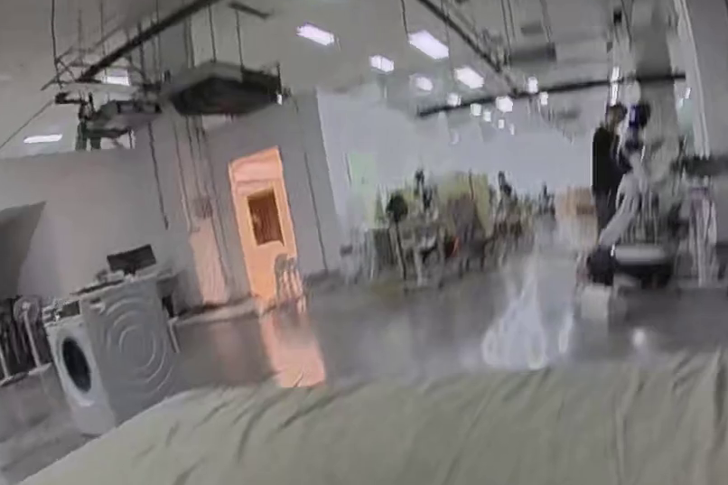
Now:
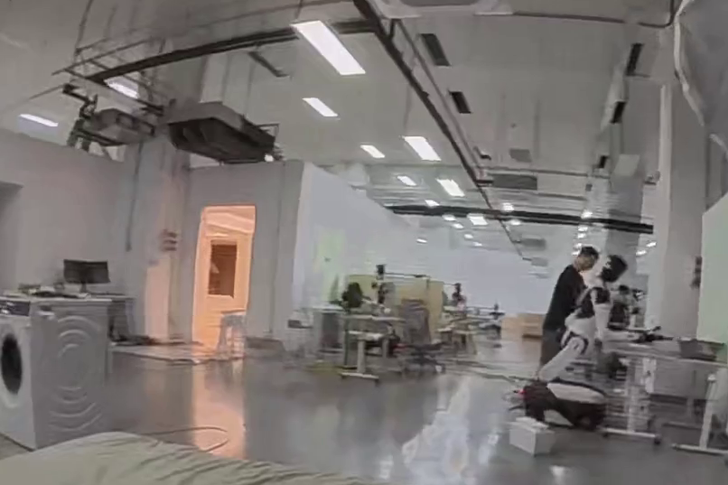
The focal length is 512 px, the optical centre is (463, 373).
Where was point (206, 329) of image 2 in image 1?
[262, 279]
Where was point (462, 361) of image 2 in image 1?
[522, 249]
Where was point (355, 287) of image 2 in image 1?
[398, 200]
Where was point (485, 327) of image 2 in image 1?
[538, 211]
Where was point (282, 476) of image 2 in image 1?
[350, 389]
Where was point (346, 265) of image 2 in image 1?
[384, 181]
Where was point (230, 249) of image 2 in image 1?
[267, 197]
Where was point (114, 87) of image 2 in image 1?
[105, 80]
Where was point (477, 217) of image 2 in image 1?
[504, 102]
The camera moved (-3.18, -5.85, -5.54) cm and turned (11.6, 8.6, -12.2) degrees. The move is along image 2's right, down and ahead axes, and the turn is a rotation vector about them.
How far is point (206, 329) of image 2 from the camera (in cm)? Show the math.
Same point in image 1: (262, 279)
Lens distortion: too large to triangulate
Estimated depth ≈ 739.1 cm
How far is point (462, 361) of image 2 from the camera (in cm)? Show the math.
Same point in image 1: (522, 249)
Lens distortion: small
With the camera's turn undone = (522, 249) rotated by (-11.6, -8.6, 12.2) degrees = (458, 362)
Shift in x = 458 − 462 = -4 px, too small to triangulate
Estimated depth ≈ 744.1 cm
